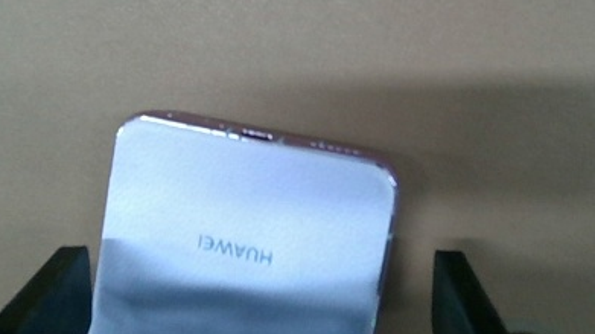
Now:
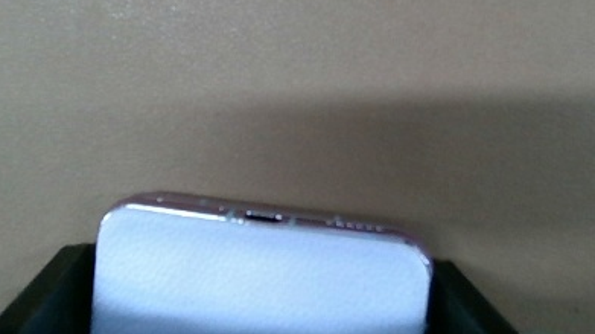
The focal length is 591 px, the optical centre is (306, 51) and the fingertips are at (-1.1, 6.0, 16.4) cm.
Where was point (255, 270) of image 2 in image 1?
[247, 179]
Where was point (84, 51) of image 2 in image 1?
out of view
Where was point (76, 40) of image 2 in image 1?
out of view
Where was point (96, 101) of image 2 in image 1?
[99, 36]
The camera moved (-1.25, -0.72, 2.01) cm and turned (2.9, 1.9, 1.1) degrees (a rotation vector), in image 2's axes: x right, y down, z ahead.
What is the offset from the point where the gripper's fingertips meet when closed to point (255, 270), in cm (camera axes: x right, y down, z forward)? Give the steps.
Match in image 1: (247, 179)
Lens distortion: small
Without the rotation = (247, 179) rotated by (-2.9, -1.9, -1.1) degrees = (229, 213)
Shift in y = 213 − 270 = -57 px
Pixels from centre = 213 − 51 = 162 px
Depth = (focal length × move down − pixels from centre × move ahead) / shift = (591 × (-0.72) − 162 × 2.01) / (-57) = (-425.52 − 325.62) / (-57) = -751.14 / (-57) = 13.2 cm
Right of the camera = (x − centre x) × depth / focal length = (255 − 306) × 13.2 / 591 = -1.1 cm
Down from the camera = (y − centre y) × depth / focal length = (270 − 51) × 13.2 / 591 = 4.9 cm
Offset = (right, down, depth) − fingertips = (-1.1, 4.9, 13.2) − (-1.1, 6.0, 16.4) = (0.0, -1.1, -3.2) cm
Between the fingers? maybe
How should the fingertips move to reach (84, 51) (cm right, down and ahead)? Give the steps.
Match in image 1: out of view, so can't triangulate
Estimated depth ≈ 15.1 cm
Right of the camera = (x − centre x) × depth / focal length = (84 − 306) × 15.1 / 591 = -5.7 cm
Down from the camera = (y − centre y) × depth / focal length = (51 − 51) × 15.1 / 591 = 0.0 cm
Offset = (right, down, depth) − fingertips = (-5.7, 0.0, 15.1) − (-1.1, 6.0, 16.4) = (-4.6, -6.0, -1.3) cm
Between the fingers? no
